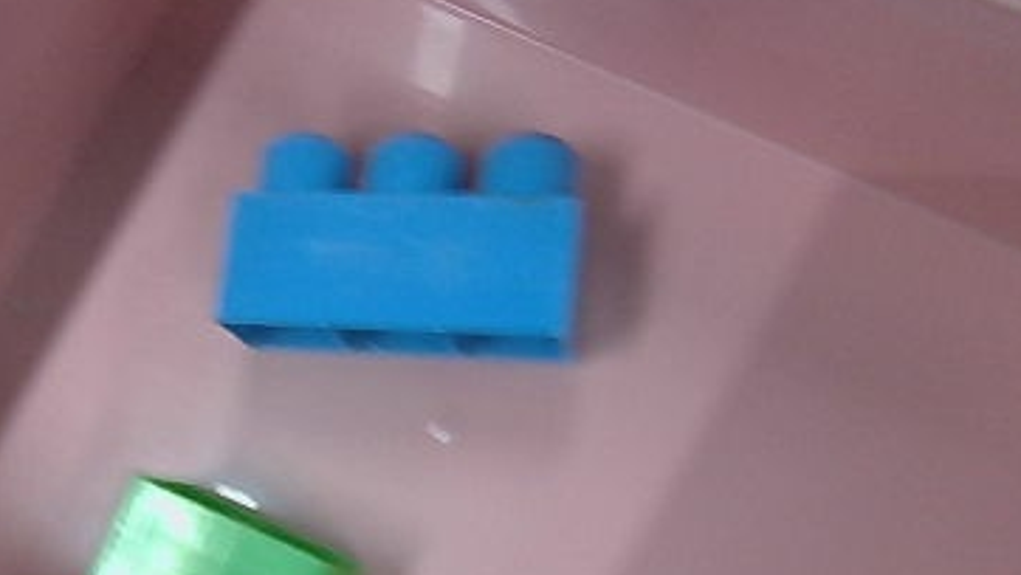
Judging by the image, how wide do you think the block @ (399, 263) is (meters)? 0.059 m
